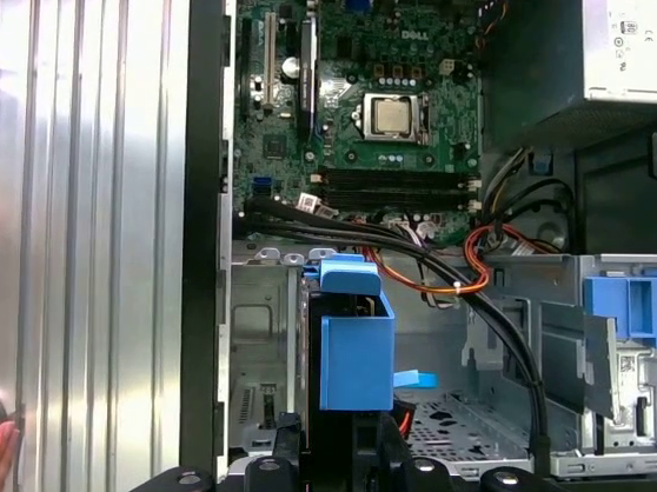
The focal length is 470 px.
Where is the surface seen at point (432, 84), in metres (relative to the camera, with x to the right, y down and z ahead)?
(0.100, -0.155, 0.448)

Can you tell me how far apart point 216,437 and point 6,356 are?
0.872 ft

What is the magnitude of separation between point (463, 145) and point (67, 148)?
1.211 ft

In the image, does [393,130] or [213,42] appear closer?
[213,42]

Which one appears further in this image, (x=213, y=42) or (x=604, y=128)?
(x=604, y=128)

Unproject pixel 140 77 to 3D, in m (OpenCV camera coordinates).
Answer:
(-0.176, -0.158, 0.427)

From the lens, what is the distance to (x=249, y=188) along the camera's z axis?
42.0 cm

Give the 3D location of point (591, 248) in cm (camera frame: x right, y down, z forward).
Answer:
(25.1, 0.3, 44.8)

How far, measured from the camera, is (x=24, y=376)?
1.333 feet

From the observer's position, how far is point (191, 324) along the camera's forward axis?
10.21 inches

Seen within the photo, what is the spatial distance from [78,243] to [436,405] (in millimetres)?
362

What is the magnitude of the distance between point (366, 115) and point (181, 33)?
0.191 m

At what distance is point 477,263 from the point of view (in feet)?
1.320

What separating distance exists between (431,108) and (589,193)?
0.173m

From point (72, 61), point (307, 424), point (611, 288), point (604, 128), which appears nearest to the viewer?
point (307, 424)

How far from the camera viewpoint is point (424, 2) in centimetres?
45.0

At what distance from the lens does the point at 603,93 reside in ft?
1.038

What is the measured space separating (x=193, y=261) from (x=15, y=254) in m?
0.256

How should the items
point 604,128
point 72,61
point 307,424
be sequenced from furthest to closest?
point 72,61, point 604,128, point 307,424

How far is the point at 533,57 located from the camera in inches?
14.81

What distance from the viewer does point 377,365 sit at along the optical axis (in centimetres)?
12.2

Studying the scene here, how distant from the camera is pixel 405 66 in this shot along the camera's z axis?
0.445 m

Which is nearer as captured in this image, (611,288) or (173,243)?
(611,288)
